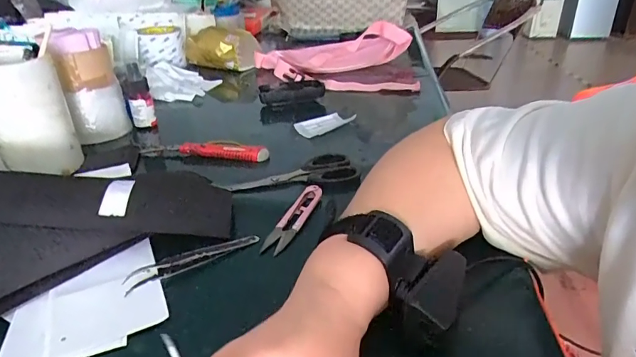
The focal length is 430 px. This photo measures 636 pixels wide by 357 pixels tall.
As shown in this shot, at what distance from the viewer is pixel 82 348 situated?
0.279 m

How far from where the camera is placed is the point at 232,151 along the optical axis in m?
0.519

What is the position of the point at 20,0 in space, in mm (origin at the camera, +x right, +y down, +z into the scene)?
(-1133, -678, 1618)

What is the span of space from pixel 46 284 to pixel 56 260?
19mm

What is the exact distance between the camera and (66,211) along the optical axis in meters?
0.351

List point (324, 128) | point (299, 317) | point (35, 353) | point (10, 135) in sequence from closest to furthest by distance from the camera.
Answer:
point (299, 317)
point (35, 353)
point (10, 135)
point (324, 128)

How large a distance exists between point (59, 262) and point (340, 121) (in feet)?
1.288

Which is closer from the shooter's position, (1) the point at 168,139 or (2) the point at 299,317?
(2) the point at 299,317

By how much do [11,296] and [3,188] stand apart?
0.325 ft

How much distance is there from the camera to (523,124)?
311 millimetres

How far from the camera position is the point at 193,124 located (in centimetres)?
74.1

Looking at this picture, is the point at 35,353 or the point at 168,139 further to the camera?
the point at 168,139

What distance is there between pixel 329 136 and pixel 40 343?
414mm

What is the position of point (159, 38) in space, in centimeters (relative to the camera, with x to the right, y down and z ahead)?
(-32.1, -28.5, 86.2)

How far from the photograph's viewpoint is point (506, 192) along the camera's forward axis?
0.299 m

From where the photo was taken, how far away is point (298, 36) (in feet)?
3.750

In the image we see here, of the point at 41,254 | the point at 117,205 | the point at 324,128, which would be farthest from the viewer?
the point at 324,128

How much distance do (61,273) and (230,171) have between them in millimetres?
236

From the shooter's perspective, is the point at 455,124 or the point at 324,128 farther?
the point at 324,128

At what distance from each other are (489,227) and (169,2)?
1.053 meters

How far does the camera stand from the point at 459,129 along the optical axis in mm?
339

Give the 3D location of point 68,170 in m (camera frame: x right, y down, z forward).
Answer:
(-0.285, -0.009, 0.486)

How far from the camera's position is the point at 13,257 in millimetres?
322
